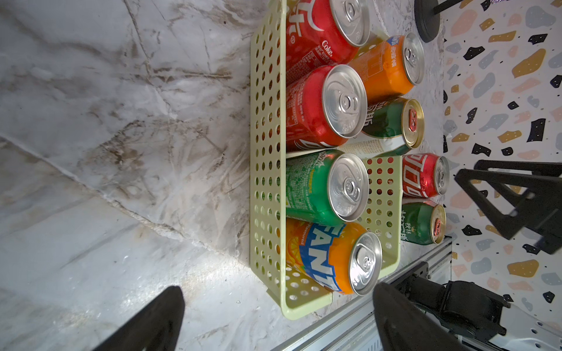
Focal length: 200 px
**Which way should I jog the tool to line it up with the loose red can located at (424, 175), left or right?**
From what I can see, right.

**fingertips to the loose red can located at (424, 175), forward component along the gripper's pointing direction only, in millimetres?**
195 millimetres or so.

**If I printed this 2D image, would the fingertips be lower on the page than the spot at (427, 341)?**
No.

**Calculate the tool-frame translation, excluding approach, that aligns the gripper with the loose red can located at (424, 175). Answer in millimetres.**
Go 212 millimetres right and 31 millimetres down.

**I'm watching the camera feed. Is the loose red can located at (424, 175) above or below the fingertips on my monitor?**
The loose red can located at (424, 175) appears above the fingertips in the camera image.

